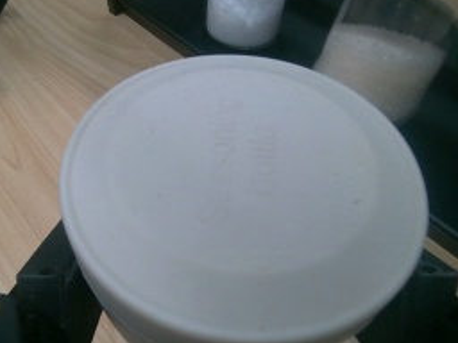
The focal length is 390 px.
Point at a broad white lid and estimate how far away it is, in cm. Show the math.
Location: (244, 195)
Edges: (61, 200), (424, 200)
Size in the image = 424 − 61 = 363 px
True size ≈ 6.0 cm
Distance from the camera = focal length × true size / size in the image = 390 × 6.0 / 363 = 6.4 cm
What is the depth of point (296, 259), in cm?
5.7
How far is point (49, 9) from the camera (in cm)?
31.8
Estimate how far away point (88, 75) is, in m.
0.27
